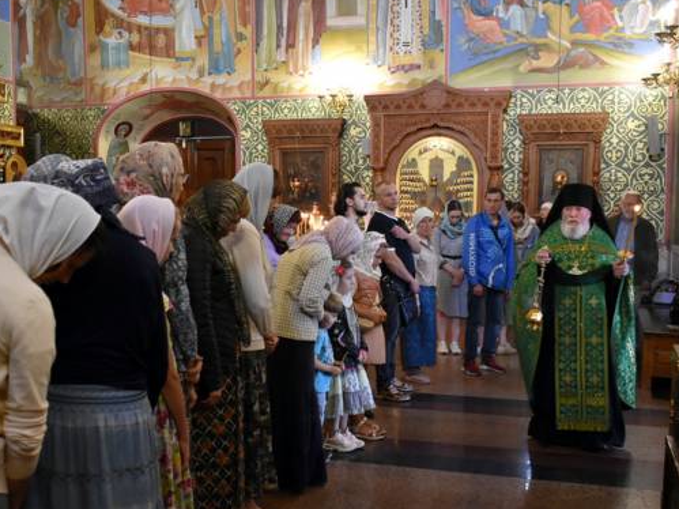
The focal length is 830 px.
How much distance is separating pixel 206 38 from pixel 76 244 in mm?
11645

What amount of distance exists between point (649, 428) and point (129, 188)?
4.77 meters

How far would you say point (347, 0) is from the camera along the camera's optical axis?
12.6m

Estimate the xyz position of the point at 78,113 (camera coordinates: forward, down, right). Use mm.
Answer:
(13705, -2326, -4321)

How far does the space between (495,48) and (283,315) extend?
8603 mm

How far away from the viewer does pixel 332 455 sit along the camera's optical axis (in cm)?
557

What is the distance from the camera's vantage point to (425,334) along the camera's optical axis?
7969mm

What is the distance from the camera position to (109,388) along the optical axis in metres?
2.39

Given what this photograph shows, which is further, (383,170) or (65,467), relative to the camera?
(383,170)

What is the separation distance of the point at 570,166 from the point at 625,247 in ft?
6.04

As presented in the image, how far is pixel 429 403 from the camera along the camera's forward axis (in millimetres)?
7195

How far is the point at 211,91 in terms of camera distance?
13.2 m

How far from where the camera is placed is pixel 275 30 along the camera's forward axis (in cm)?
1287

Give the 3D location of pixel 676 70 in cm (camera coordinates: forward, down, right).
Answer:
(1103, -235, 431)

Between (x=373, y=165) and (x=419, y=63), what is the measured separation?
64.0 inches

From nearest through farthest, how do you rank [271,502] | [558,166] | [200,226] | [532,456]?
[200,226], [271,502], [532,456], [558,166]

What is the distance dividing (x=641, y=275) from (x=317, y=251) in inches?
294

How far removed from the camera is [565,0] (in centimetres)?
1197

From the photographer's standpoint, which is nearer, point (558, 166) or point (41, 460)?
point (41, 460)

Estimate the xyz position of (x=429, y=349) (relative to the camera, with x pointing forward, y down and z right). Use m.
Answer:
(7.96, 0.91, 0.85)

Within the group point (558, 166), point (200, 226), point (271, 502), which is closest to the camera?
point (200, 226)

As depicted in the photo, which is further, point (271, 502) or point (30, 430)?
point (271, 502)

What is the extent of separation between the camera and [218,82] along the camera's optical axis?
13176 mm
